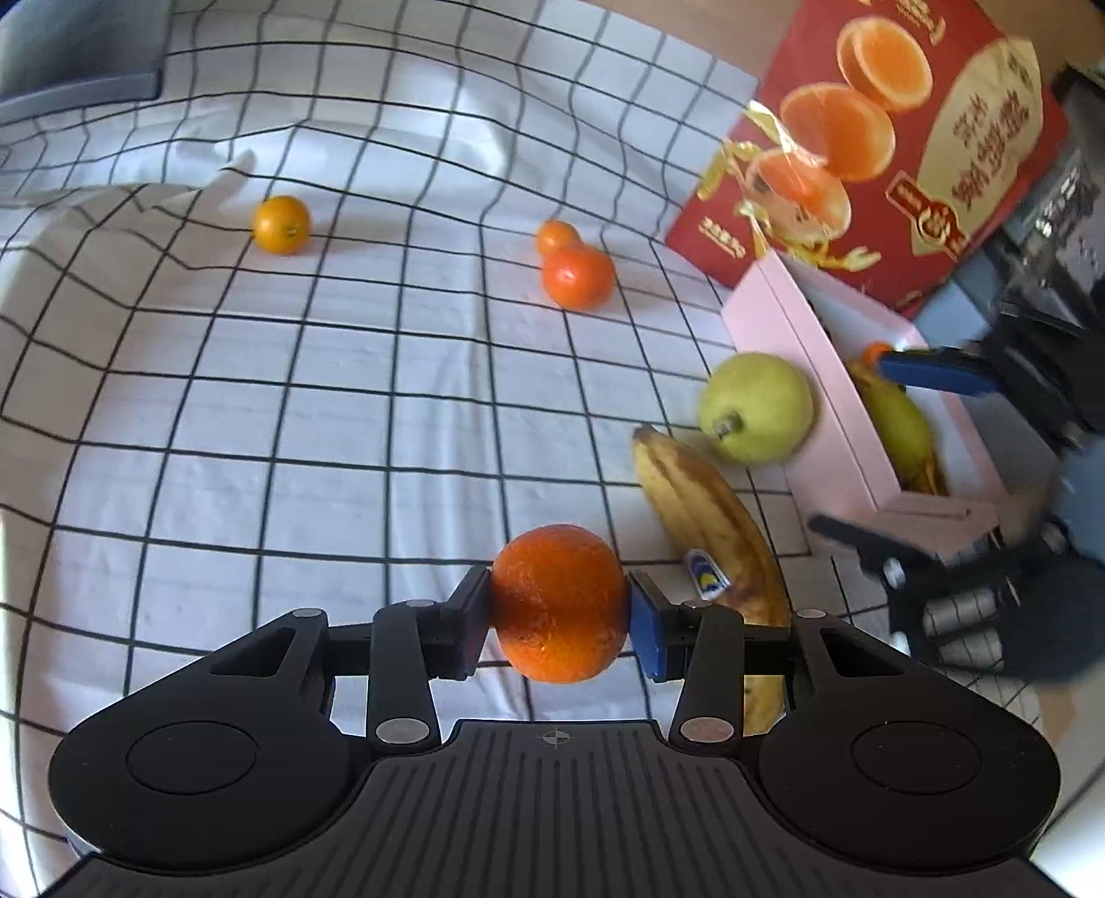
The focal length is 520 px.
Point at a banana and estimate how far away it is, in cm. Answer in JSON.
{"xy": [718, 539], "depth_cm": 19.9}
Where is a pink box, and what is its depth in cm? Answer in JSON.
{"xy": [829, 414], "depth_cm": 25.5}
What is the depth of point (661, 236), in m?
0.387
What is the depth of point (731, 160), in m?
0.323
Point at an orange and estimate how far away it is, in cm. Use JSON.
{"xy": [559, 602], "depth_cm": 13.1}
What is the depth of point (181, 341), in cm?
19.0
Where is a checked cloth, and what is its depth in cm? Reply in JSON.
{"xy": [276, 414], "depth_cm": 19.1}
